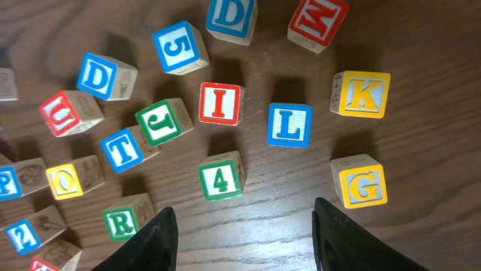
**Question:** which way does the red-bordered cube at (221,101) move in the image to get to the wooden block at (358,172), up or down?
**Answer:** Down.

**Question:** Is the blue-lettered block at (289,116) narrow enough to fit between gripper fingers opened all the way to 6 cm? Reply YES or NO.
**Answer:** YES.

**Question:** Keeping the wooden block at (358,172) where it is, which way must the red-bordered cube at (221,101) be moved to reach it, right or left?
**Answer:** Right.

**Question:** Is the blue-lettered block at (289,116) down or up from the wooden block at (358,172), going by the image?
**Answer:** Up.

